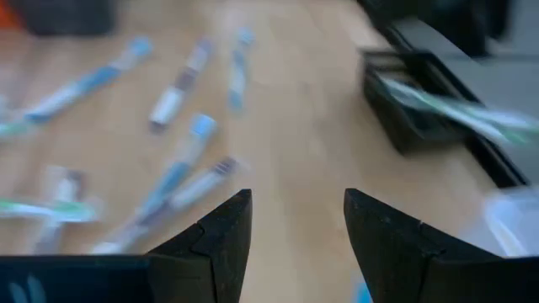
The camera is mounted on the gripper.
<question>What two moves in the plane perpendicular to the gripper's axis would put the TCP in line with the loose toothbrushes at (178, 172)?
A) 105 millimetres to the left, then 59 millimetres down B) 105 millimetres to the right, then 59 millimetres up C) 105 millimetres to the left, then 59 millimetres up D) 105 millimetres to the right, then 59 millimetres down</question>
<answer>A</answer>
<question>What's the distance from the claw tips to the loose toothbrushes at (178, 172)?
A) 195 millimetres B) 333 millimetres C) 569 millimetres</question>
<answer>A</answer>
